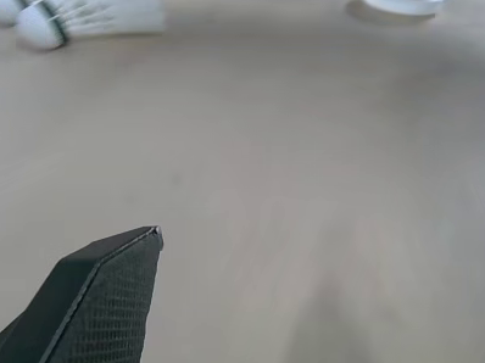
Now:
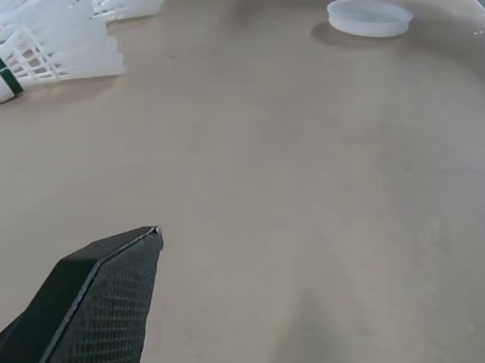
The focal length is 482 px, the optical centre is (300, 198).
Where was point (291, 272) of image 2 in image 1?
[316, 210]
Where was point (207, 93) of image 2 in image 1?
[243, 54]
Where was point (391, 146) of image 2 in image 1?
[418, 112]
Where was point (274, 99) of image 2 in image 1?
[307, 63]
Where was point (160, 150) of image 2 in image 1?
[196, 100]
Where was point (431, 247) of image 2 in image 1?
[450, 200]
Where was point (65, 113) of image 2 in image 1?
[108, 63]
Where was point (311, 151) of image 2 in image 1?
[340, 111]
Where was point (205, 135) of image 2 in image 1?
[239, 90]
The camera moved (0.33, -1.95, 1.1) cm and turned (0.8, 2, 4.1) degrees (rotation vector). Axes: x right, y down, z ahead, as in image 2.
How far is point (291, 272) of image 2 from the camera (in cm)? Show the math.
In image 1: (316, 210)
Lens distortion: small
With the camera's turn undone = (316, 210) rotated by (-0.8, -2, -4.1) degrees = (300, 216)
Parallax in y = 216 − 272 = -56 px
Pixels from centre = 216 − 198 = 18 px
Depth = (focal length × move down − pixels from centre × move ahead) ÷ parallax = (482 × (-1.95) − 18 × 1.1) ÷ (-56) = (-939.9 − 19.8) ÷ (-56) = -959.7 ÷ (-56) = 17.1 cm
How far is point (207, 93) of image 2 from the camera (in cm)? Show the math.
In image 1: (243, 54)
Lens distortion: small
With the camera's turn undone = (243, 54) rotated by (-0.8, -2, -4.1) degrees = (216, 66)
Parallax in y = 66 − 93 = -27 px
Pixels from centre = 66 − 198 = -132 px
Depth = (focal length × move down − pixels from centre × move ahead) ÷ parallax = (482 × (-1.95) − (-132) × 1.1) ÷ (-27) = (-939.9 − (-145.2)) ÷ (-27) = -794.7 ÷ (-27) = 29.4 cm
